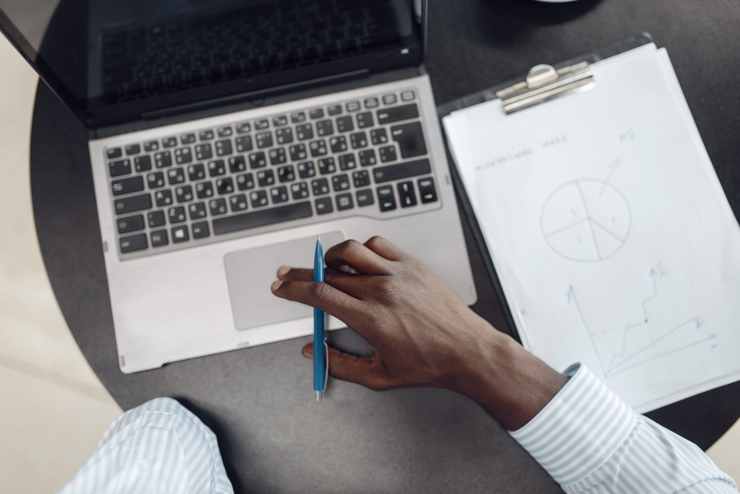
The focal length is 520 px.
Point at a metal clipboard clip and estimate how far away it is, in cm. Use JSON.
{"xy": [545, 85], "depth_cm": 46.5}
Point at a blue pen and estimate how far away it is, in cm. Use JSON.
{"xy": [318, 327], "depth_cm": 44.3}
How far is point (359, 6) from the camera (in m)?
0.42
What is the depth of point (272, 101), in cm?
47.9
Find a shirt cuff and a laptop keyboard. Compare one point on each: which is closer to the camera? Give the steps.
Shirt cuff: at (577, 427), depth ~ 41.6 cm
Laptop keyboard: at (271, 174), depth ~ 46.5 cm
Depths: 41.6 < 46.5
Answer: shirt cuff
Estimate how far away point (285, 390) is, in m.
0.47
